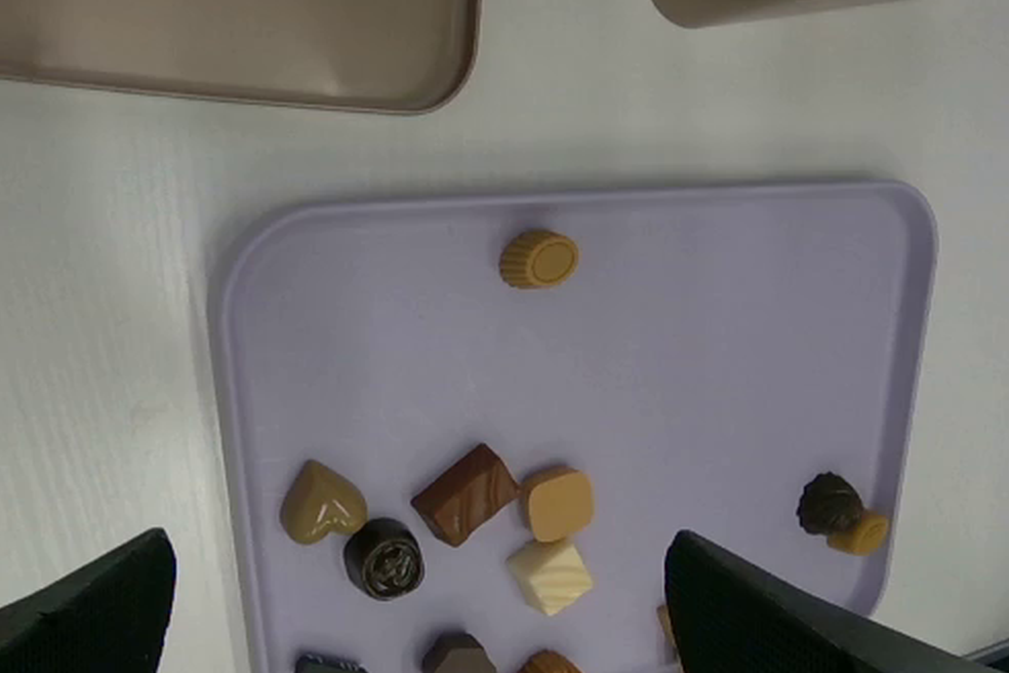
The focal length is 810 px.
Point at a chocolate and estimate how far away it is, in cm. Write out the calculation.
Location: (382, 557)
Edge pixels: (357, 532), (412, 587)
Size in pixels = √((412 - 357)² + (587 - 532)²) = 78 px
Physical size ≈ 2.8 cm
Depth = focal length × physical size / size in pixels = 810 × 2.8 / 78 = 29.1 cm
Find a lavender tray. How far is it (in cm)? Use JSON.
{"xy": [724, 355], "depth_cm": 33.0}
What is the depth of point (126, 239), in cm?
23.5
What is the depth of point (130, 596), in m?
0.128
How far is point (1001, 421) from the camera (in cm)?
41.6
